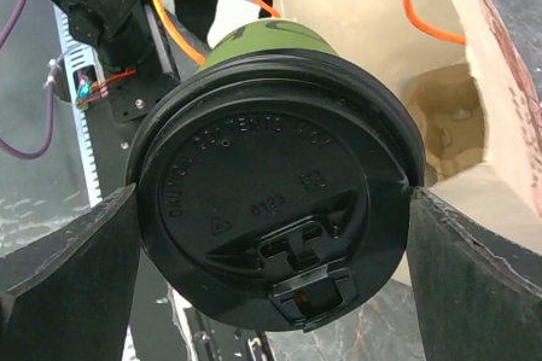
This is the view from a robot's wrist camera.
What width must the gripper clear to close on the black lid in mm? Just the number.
83

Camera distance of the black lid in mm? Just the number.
142

